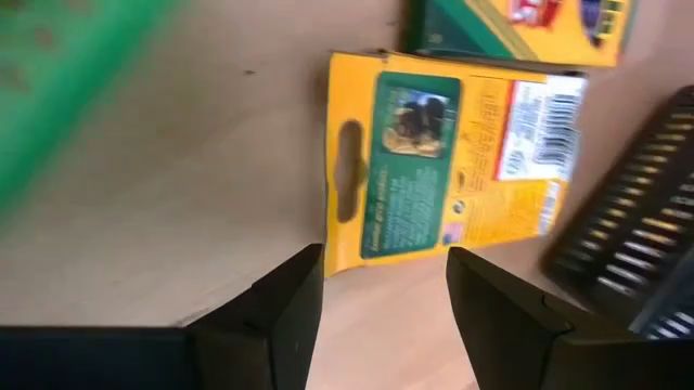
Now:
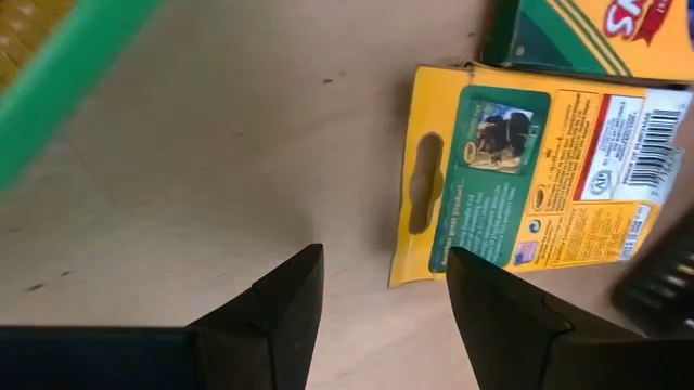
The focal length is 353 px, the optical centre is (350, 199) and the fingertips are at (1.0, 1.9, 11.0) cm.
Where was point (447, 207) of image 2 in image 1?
[372, 193]
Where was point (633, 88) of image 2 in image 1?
[535, 74]
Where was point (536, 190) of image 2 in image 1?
[456, 172]
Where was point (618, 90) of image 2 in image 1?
[522, 76]
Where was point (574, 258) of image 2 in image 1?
[496, 235]
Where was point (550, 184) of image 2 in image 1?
[469, 166]
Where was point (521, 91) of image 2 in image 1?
[433, 77]
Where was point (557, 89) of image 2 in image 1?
[467, 75]
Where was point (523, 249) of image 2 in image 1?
[449, 230]
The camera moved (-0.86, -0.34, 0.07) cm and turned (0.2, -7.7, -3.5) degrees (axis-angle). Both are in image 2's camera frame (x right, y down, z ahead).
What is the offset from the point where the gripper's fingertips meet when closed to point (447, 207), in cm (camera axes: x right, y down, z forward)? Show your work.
Same point in image 1: (372, 193)
Lens distortion: small
Corrected for the turn = (372, 193) rotated by (-0.2, 7.7, 3.5) degrees = (421, 197)
Parallax in x = 421 - 447 = -26 px
Pixels from centre = 421 - 350 = 71 px
Depth = (focal length * move right - pixels from centre * move ahead) / parallax = (353 * (-0.86) - 71 * 0.07) / (-26) = (-303.58 - 4.97) / (-26) = -308.55 / (-26) = 11.9 cm
Right of the camera = (x - centre x) * depth / focal length = (447 - 350) * 11.9 / 353 = 3.3 cm
Down from the camera = (y - centre y) * depth / focal length = (207 - 199) * 11.9 / 353 = 0.3 cm
From the fingertips = (right, down, depth) - fingertips = (3.3, 0.3, 11.9) - (1.0, 1.9, 11.0) = (2.3, -1.6, 0.9) cm
Between the fingers? maybe
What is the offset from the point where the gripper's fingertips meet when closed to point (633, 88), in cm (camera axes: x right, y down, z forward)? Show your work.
Same point in image 1: (535, 74)
Lens distortion: small
Corrected for the turn = (535, 74) rotated by (-0.2, 7.7, 3.5) degrees = (608, 79)
Parallax in x = 608 - 633 = -25 px
Pixels from centre = 608 - 350 = 258 px
Depth = (focal length * move right - pixels from centre * move ahead) / parallax = (353 * (-0.86) - 258 * 0.07) / (-25) = (-303.58 - 18.06) / (-25) = -321.64 / (-25) = 12.9 cm
Right of the camera: about 10.5 cm
Down from the camera: about -4.2 cm
From the fingertips = (right, down, depth) - fingertips = (10.5, -4.2, 12.9) - (1.0, 1.9, 11.0) = (9.5, -6.1, 1.9) cm
Between the fingers? no
